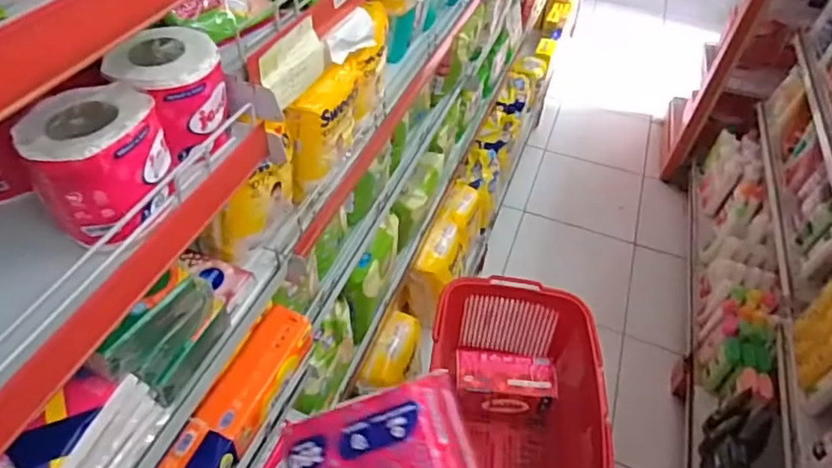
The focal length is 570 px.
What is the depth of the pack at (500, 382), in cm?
111.5
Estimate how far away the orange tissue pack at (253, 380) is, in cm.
71.0
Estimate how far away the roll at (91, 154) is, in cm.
42.9
